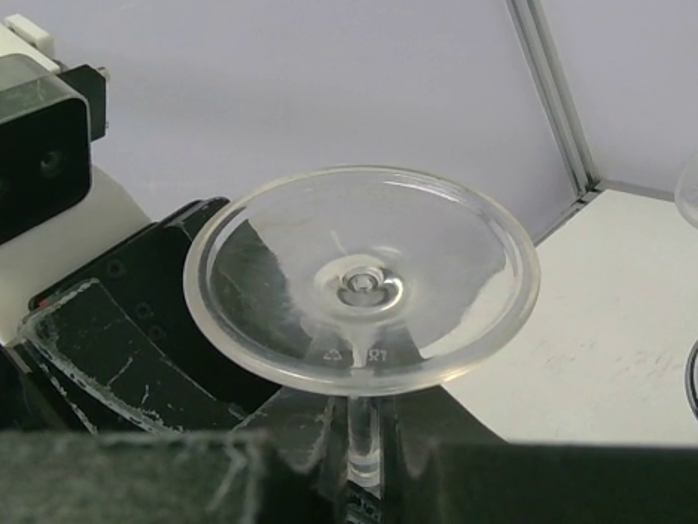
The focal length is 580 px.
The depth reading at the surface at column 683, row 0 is 589 mm.
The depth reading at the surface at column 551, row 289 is 722 mm.
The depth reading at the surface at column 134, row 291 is 168 mm.
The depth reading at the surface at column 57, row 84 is 153 mm.
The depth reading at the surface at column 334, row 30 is 688 mm.
